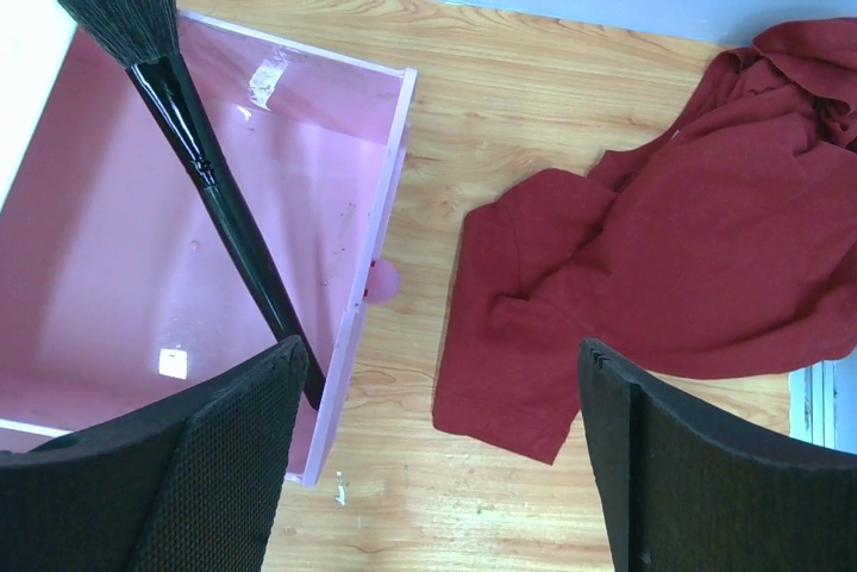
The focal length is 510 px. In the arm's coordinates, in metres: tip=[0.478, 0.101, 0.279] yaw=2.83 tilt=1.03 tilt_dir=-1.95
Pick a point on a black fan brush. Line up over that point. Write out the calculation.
Black fan brush: pixel (129, 24)
Where the gripper would land: (414, 360)
Offset right in the picture ≈ -0.104 m
Offset up in the picture ≈ 0.104 m
Picture right, in the arm's axes = (cos(yaw), sin(yaw)) = (cos(2.83), sin(2.83)) = (-0.952, 0.307)
Picture up, in the arm's axes = (-sin(yaw), cos(yaw)) = (-0.307, -0.952)
Move = offset right × picture right + offset up × picture up = -0.104 × (-0.952, 0.307) + 0.104 × (-0.307, -0.952) = (0.067, -0.131) m
Target = tip + move = (0.478, 0.101) + (0.067, -0.131) = (0.545, -0.030) m
Length of the move = √(0.067² + (-0.131)²) = 0.147 m
Lined up to begin with (within 0.02 m)? 0.147 ≥ 0.02, so no
